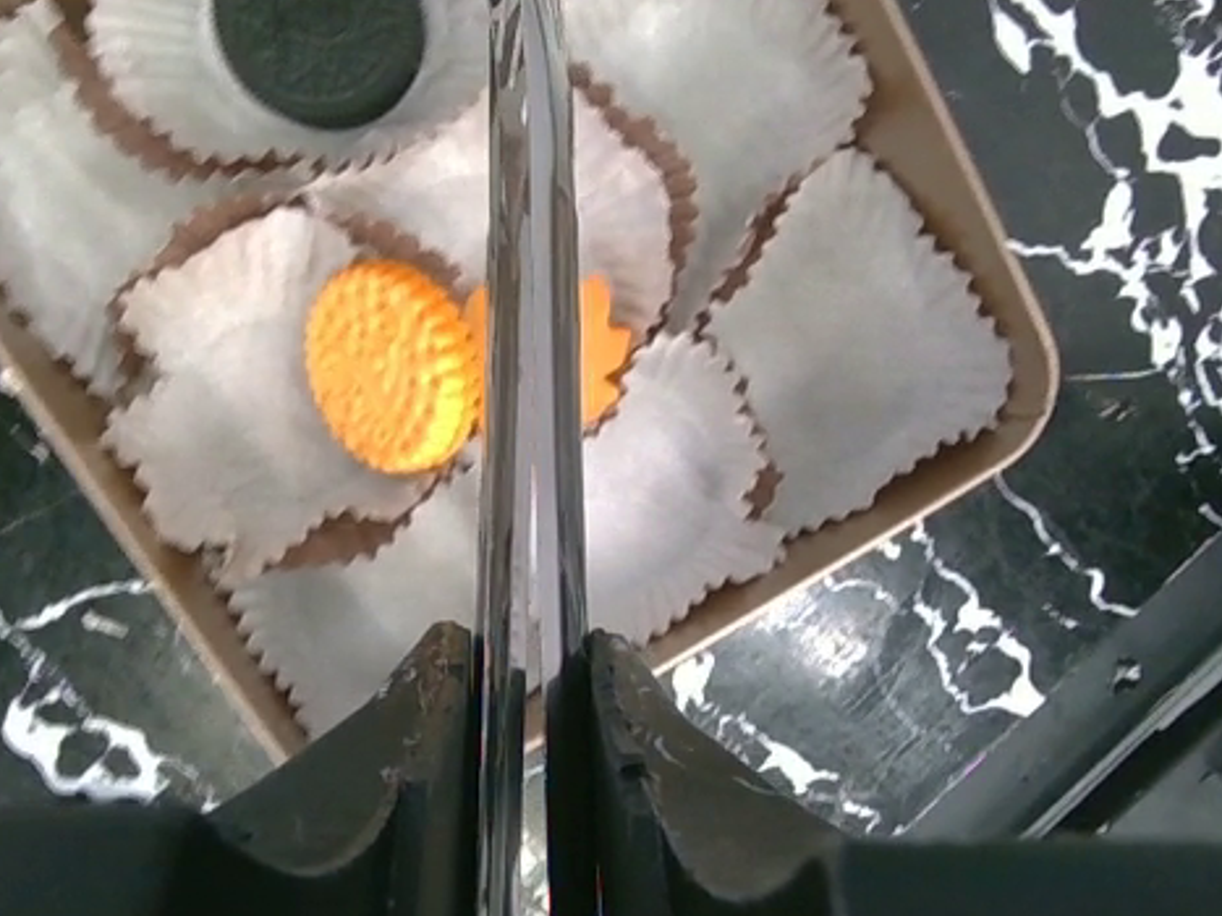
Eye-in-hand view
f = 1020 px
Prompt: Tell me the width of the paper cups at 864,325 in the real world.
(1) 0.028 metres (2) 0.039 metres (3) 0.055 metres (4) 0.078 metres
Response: (3)

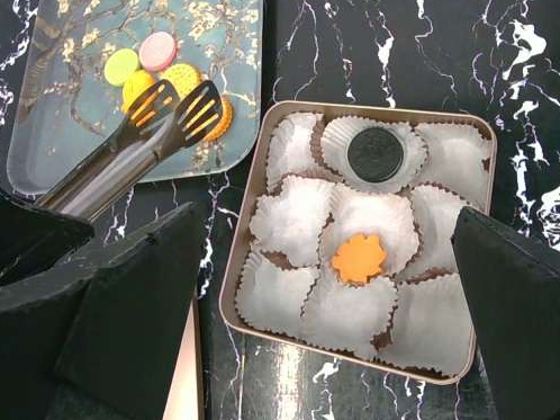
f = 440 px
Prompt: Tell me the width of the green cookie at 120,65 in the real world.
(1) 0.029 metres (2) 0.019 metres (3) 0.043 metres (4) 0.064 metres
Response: (3)

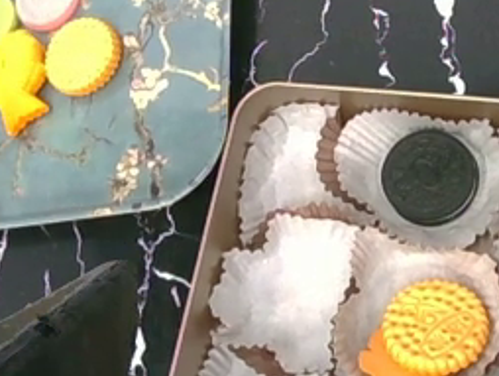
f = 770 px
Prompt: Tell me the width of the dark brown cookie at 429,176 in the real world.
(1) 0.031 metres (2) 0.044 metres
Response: (2)

